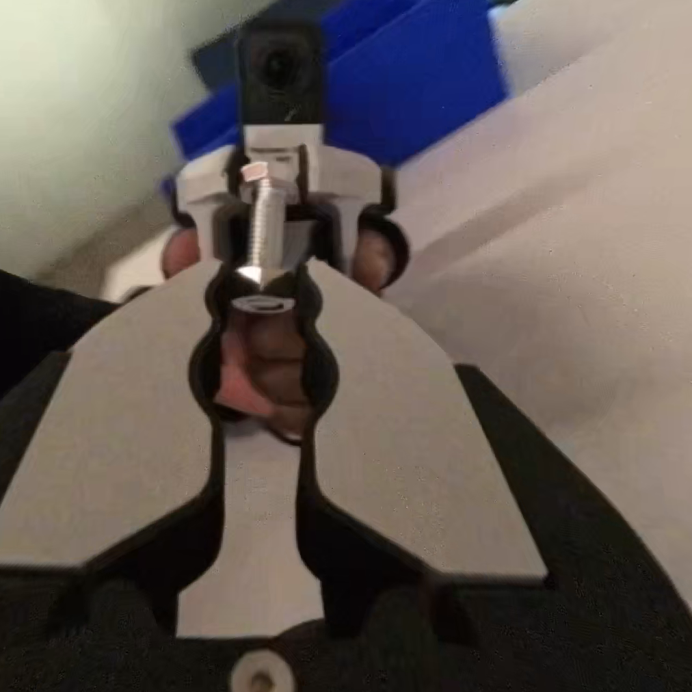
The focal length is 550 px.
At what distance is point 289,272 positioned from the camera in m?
0.13

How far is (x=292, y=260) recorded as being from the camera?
8.02 inches

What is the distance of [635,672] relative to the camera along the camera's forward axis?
0.202 ft

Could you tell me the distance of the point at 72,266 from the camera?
140.9 centimetres

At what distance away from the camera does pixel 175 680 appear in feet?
0.16

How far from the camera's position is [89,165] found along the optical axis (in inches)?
49.49

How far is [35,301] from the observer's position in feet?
1.23
